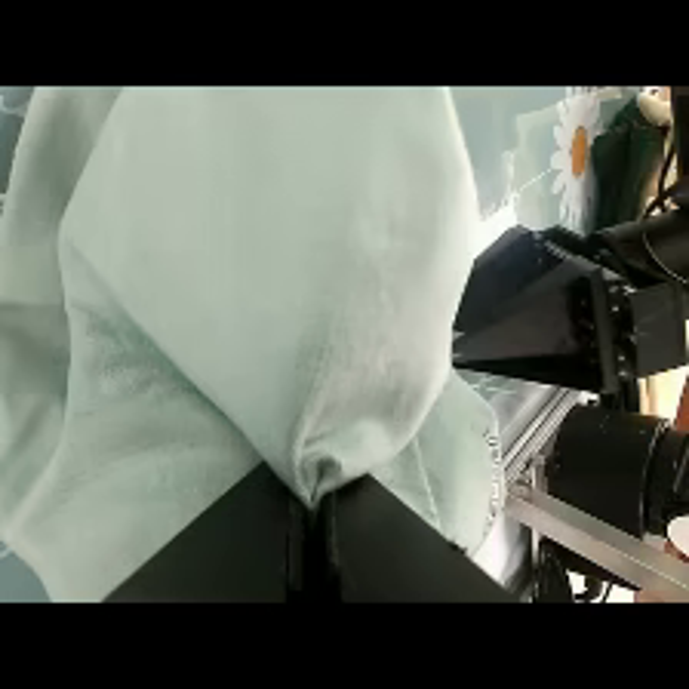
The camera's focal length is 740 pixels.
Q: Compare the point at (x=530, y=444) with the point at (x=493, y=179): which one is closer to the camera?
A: The point at (x=493, y=179)
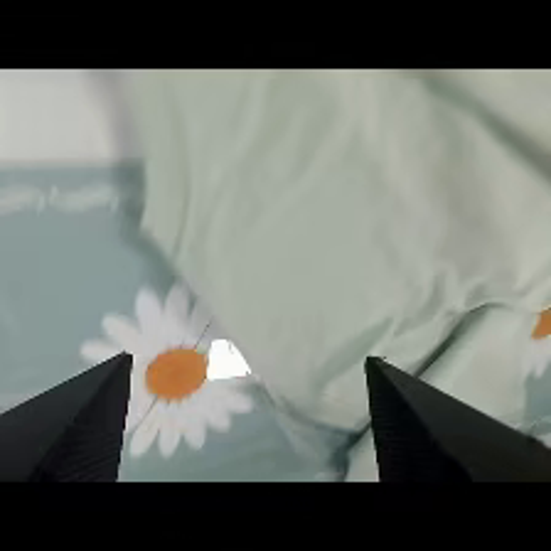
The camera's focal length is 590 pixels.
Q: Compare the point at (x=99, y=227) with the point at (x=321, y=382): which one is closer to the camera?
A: The point at (x=99, y=227)
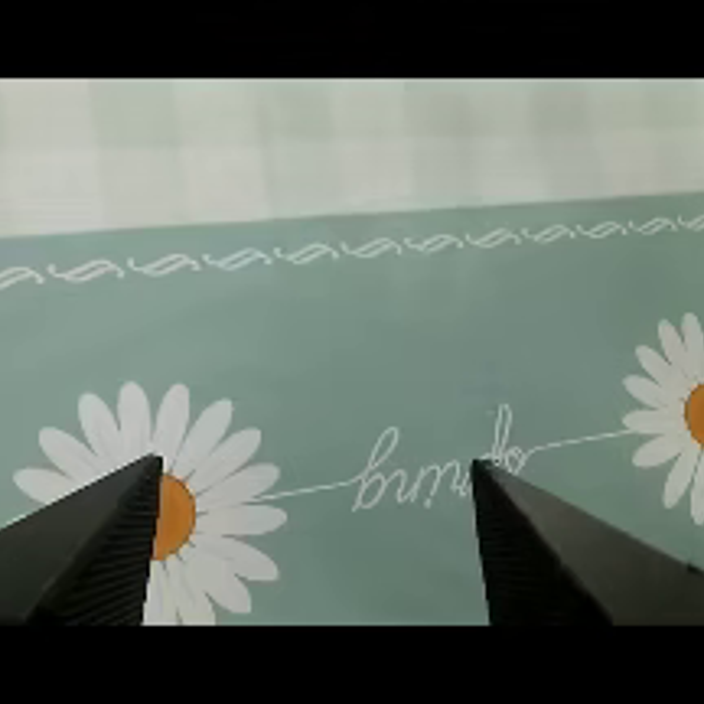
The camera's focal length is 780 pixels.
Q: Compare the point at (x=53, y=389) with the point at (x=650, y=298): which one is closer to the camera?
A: The point at (x=53, y=389)
